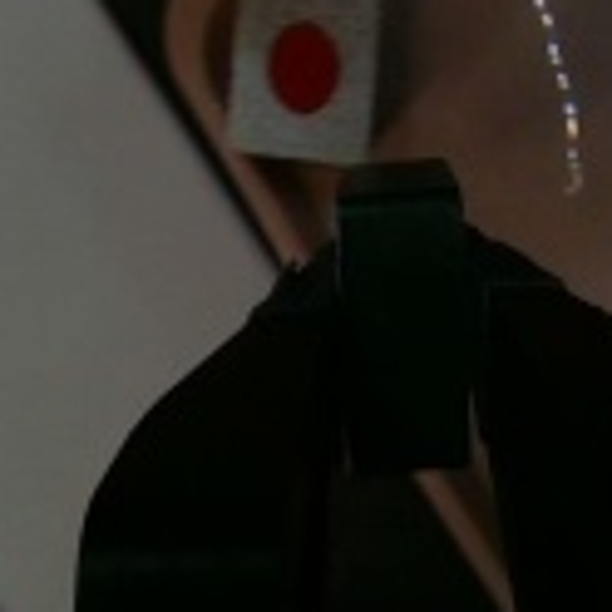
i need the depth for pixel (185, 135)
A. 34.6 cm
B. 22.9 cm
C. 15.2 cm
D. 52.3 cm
B
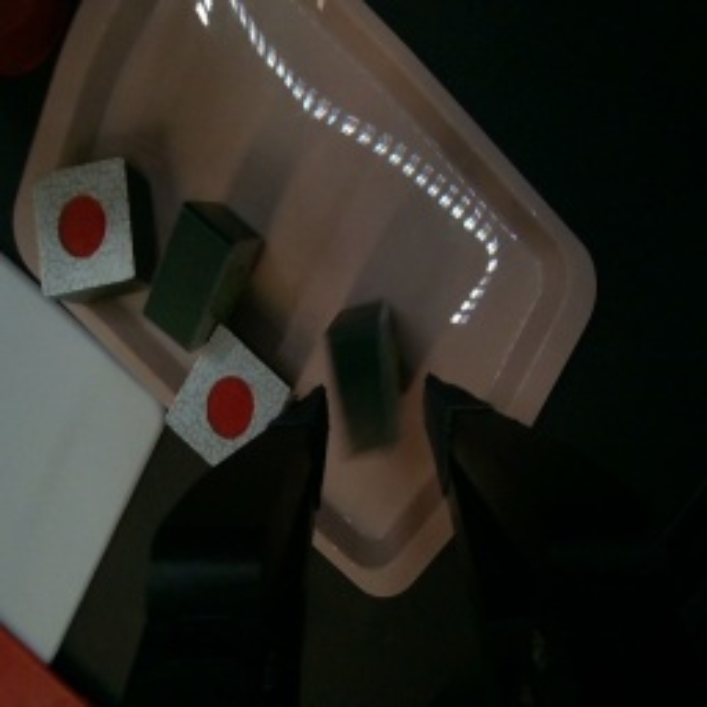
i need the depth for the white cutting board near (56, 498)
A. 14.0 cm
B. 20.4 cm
B
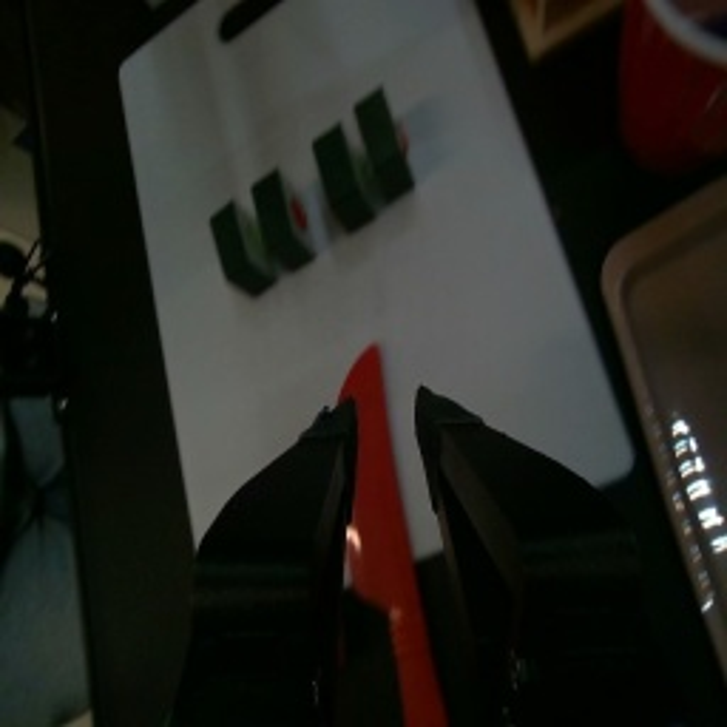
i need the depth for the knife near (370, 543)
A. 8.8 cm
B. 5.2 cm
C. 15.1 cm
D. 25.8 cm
D
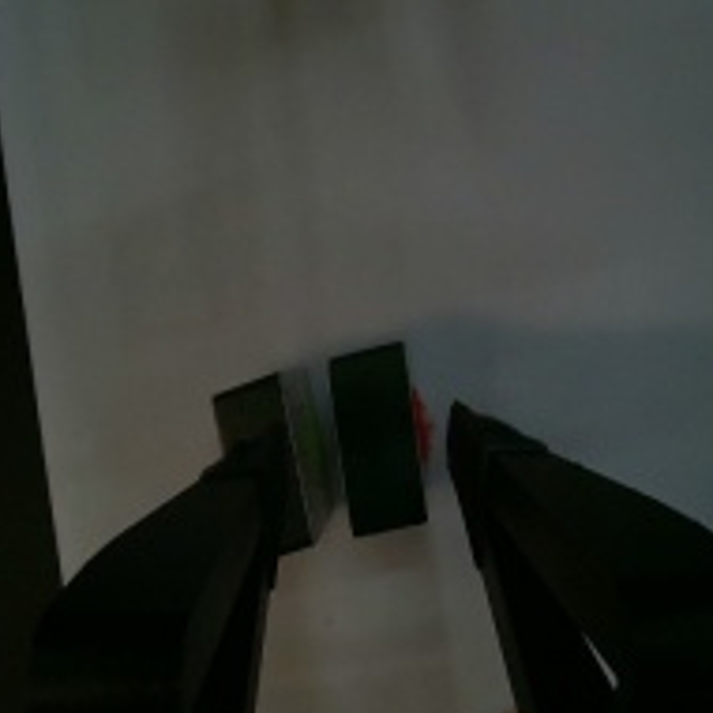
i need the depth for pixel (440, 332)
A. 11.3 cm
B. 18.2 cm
B
